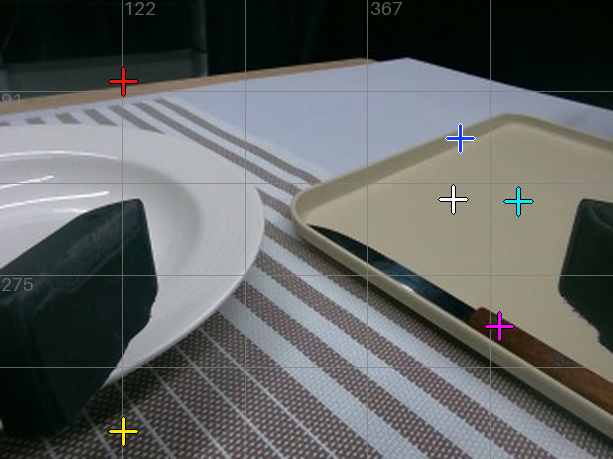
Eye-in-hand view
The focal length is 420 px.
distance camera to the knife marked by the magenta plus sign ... 18.5 centimetres
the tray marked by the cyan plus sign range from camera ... 31.1 centimetres
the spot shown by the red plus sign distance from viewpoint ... 174.5 centimetres
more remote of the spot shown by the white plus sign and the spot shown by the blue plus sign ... The spot shown by the blue plus sign
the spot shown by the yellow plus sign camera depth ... 14.1 centimetres
